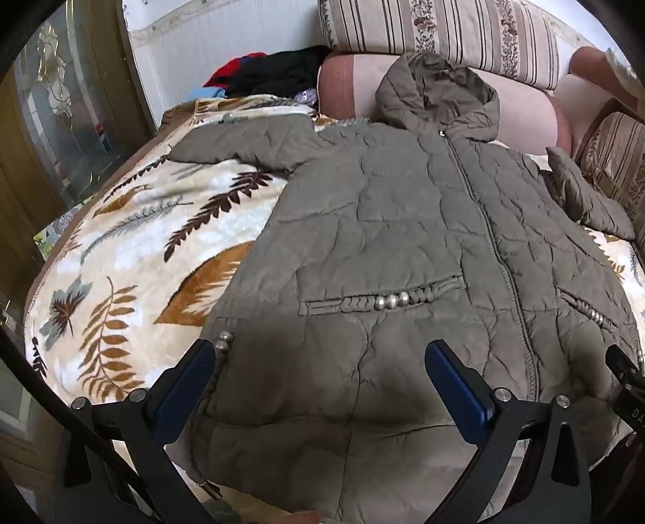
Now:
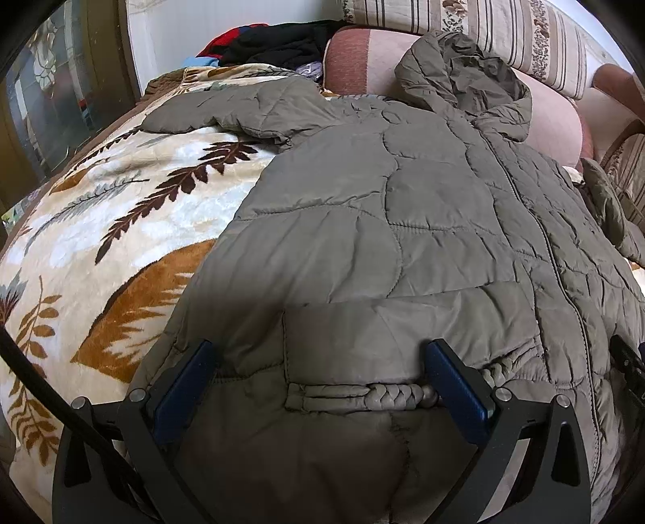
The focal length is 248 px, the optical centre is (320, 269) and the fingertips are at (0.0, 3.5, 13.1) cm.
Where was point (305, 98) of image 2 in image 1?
[303, 136]
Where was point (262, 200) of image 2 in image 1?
[281, 214]
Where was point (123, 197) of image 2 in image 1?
[173, 216]
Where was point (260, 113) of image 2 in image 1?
[271, 150]
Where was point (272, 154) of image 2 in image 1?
[284, 180]
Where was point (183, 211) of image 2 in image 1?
[227, 224]
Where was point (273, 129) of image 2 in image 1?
[282, 162]
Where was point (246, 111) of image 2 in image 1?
[261, 149]
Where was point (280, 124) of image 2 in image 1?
[287, 159]
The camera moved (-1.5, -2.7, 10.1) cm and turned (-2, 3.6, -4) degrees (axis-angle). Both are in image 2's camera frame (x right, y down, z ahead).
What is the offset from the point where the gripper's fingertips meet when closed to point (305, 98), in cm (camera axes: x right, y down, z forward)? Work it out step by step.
Same point in image 1: (303, 136)
Lens distortion: too large to triangulate
Depth ≈ 22.8 cm
Right of the camera ≈ -1.7 cm
Down from the camera ≈ -19.0 cm
From the fingertips = (right, down, depth) - fingertips = (-1.7, -19.0, 22.8) - (0.0, 3.5, 13.1) = (-1.7, -22.5, 9.7) cm
If I closed now, would that point be between the fingertips? no
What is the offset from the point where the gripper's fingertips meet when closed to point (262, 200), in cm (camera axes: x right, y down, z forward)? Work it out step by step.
Same point in image 1: (281, 214)
Lens distortion: small
Corrected for the turn = (281, 214) rotated by (2, -3.6, 4) degrees = (269, 201)
Disparity in x = 269 - 262 = 7 px, too small to triangulate
Depth ≈ 15.4 cm
Right of the camera ≈ -3.8 cm
Down from the camera ≈ -4.5 cm
From the fingertips = (right, down, depth) - fingertips = (-3.8, -4.5, 15.4) - (0.0, 3.5, 13.1) = (-3.8, -8.0, 2.3) cm
If I closed now, would that point be between the fingertips? no
